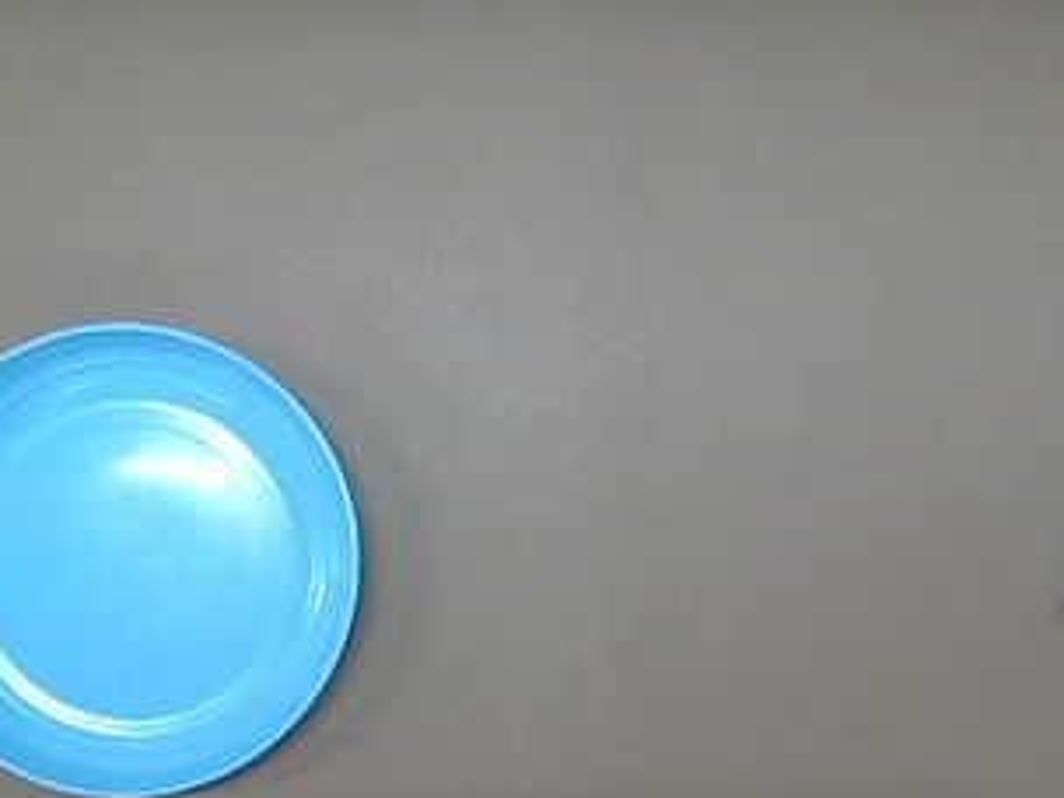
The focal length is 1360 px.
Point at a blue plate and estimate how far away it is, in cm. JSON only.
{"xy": [120, 526], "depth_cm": 57.8}
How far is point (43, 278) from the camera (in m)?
0.585
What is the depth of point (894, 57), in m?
0.588
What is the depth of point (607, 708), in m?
0.589
